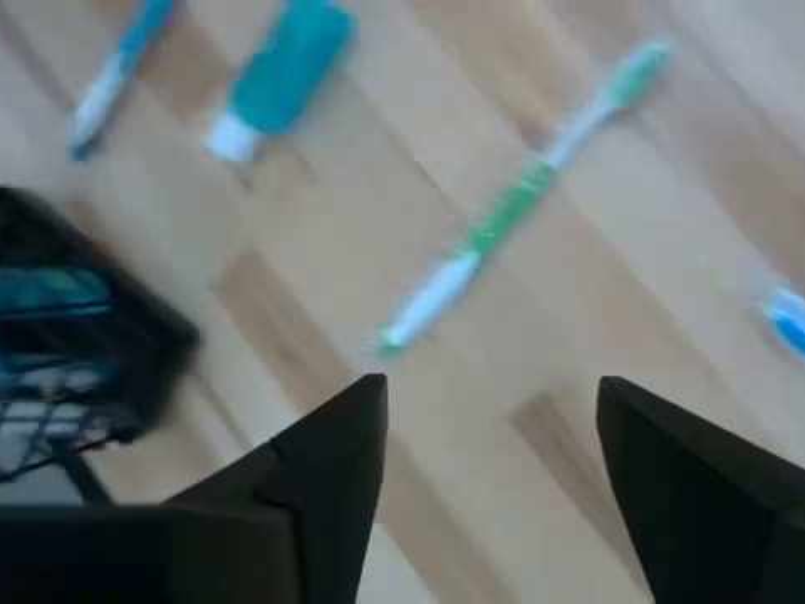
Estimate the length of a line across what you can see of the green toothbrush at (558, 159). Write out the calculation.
Actual span ≈ 19.1 cm
Edge pixels: (380, 355), (666, 42)
Apparent span = √((666 - 380)² + (355 - 42)²) = 424 px
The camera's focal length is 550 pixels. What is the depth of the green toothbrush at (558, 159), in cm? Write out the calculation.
Depth = focal length × actual span / apparent span = 550 × 19.1 / 424 = 24.8 cm
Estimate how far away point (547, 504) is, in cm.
25.8
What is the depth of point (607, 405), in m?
0.10
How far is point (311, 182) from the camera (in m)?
0.28
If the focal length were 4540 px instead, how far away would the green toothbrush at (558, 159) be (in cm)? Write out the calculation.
Depth = focal length × actual span / apparent span = 4540 × 19.1 / 424 = 204.5 cm
